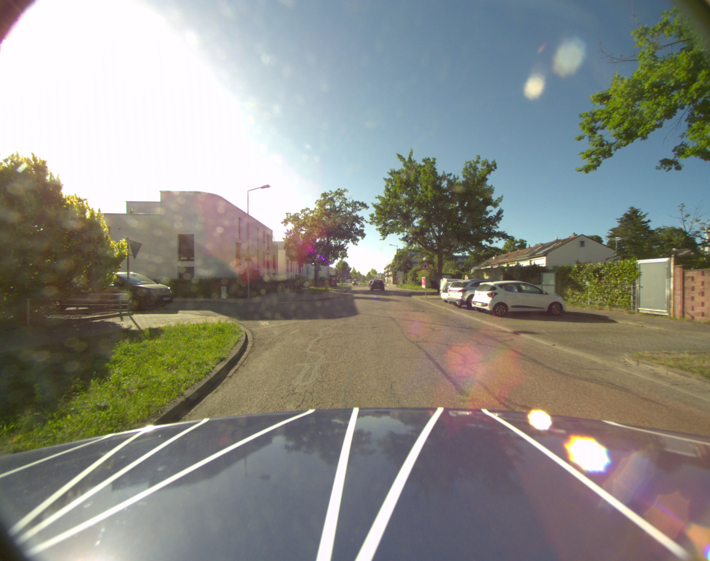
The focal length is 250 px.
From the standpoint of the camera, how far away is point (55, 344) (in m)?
5.88

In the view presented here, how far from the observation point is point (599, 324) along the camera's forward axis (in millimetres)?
9904

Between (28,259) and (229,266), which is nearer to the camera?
(28,259)

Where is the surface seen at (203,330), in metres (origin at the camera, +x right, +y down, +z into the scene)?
(-4.33, 1.45, 7.16)

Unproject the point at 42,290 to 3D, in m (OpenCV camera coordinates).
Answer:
(-9.73, 0.32, 7.81)

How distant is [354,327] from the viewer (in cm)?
848

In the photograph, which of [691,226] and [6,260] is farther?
[691,226]

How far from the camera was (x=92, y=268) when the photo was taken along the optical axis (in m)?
8.62

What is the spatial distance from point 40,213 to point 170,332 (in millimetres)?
4659

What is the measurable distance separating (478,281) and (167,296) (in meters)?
24.6

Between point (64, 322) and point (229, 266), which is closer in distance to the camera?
point (64, 322)

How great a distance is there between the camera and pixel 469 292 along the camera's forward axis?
1289 cm

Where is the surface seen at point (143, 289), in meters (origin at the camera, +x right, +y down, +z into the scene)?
(-9.90, 0.40, 11.75)

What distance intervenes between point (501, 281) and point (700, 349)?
14.3 m

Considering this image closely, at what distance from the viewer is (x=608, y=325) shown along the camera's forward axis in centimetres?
965

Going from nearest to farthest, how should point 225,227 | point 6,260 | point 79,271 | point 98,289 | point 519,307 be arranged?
point 6,260 → point 79,271 → point 98,289 → point 519,307 → point 225,227

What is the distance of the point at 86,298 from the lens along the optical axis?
8503mm

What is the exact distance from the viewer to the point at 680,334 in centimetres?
791

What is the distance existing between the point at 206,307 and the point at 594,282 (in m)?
20.2

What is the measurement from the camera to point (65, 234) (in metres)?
8.03

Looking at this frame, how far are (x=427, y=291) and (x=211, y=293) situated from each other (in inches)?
1049

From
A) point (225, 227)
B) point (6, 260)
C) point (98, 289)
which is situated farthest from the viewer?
point (225, 227)

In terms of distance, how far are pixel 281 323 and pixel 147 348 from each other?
4.28 meters
